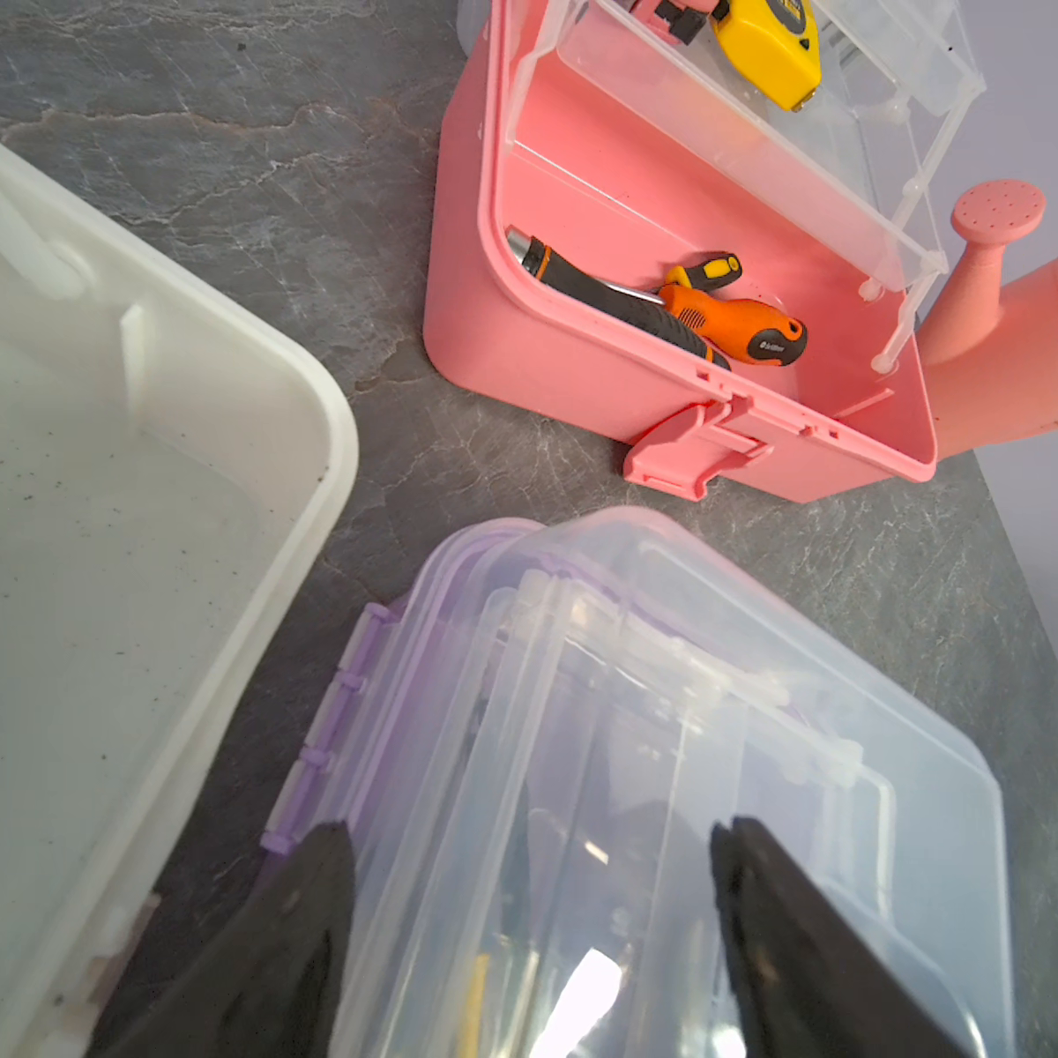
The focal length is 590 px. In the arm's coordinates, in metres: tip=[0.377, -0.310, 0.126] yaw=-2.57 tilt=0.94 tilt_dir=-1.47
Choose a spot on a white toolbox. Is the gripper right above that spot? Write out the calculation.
White toolbox: at (236, 339)
Going straight down, the gripper lands at: (333, 804)
Error right in the image ≈ -0.051 m
Error up in the image ≈ 0.096 m
Image right, in the arm's axes = (cos(yaw), sin(yaw)) = (cos(-2.57), sin(-2.57)) = (-0.841, -0.541)
Image up, in the arm's axes = (-sin(yaw), cos(yaw)) = (0.541, -0.841)
Move = error right × image right + error up × image up = -0.051 × (-0.841, -0.541) + 0.096 × (0.541, -0.841) = (0.095, -0.053) m
Target = tip + move = (0.377, -0.310) + (0.095, -0.053) = (0.472, -0.363) m
Length of the move = √(0.095² + (-0.053)²) = 0.109 m
Lined up (within 0.02 m)? 0.109 ≥ 0.02, so no
